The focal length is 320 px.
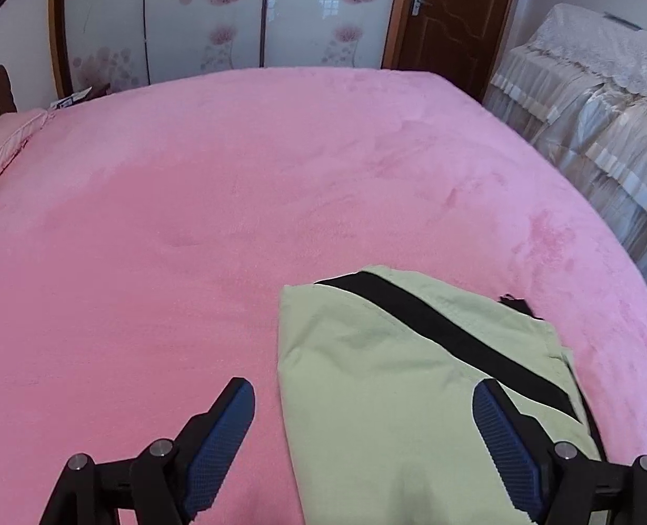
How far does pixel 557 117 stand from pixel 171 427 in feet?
4.999

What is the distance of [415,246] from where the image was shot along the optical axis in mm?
392

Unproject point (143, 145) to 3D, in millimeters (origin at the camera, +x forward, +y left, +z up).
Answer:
(615, 406, 270)

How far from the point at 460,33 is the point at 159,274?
2.794m

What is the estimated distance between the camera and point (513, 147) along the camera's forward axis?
66.6cm

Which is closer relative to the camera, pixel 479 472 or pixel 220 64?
pixel 479 472

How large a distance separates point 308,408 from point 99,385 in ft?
0.689

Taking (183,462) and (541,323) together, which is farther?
(541,323)

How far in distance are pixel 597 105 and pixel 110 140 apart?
5.229 ft

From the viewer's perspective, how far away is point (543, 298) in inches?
13.44

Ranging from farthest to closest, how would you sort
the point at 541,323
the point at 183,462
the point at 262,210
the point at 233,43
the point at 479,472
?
1. the point at 233,43
2. the point at 262,210
3. the point at 541,323
4. the point at 479,472
5. the point at 183,462

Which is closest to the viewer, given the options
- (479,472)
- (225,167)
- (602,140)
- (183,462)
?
(183,462)

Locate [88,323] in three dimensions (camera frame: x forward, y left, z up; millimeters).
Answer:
(299, 276, -60)

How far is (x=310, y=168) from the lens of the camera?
1.719ft

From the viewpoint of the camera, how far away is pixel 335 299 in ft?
0.876

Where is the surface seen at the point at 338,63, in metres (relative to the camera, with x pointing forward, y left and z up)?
(1.661, -0.053, 1.186)

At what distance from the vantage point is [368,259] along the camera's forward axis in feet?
1.220

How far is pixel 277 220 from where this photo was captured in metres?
0.422

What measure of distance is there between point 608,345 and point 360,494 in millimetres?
363

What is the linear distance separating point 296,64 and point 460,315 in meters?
1.862

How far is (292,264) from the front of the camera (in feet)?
1.196

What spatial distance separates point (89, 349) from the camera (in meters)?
0.272

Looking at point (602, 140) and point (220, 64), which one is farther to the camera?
point (220, 64)
